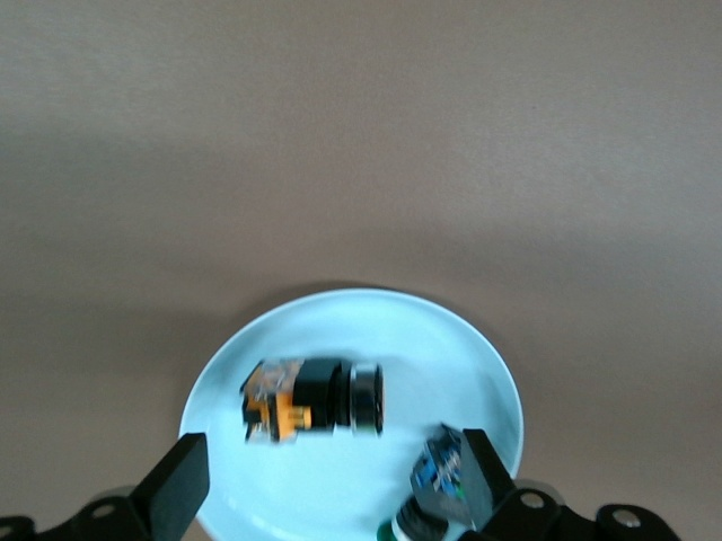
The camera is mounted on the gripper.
Question: I need the distance between the fingertips and the switch at (316,401). Round it. Use a full sentence.
Answer: The switch at (316,401) is located 4 cm from the end effector's fingertips.

Question: How long is a straight line from the fingertips to the plate at (337,327)? Round it. Use a full sentence.
Answer: The straight-line distance between the gripper tips and the plate at (337,327) is 8 cm.

